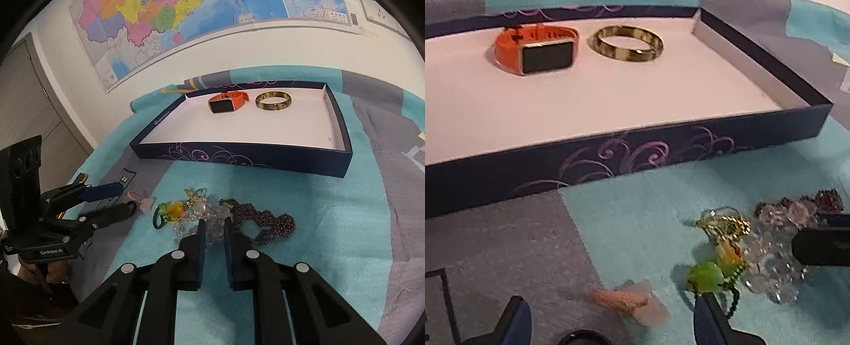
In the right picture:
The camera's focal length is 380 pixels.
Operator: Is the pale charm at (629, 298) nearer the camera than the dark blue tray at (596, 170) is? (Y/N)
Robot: Y
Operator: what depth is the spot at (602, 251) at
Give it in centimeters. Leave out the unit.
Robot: 16.5
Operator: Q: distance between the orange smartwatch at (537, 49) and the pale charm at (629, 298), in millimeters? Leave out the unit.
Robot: 188
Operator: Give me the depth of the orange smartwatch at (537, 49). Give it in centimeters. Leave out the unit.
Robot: 25.4
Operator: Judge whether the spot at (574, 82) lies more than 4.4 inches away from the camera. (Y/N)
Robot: Y
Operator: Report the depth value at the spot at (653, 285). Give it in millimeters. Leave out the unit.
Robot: 156
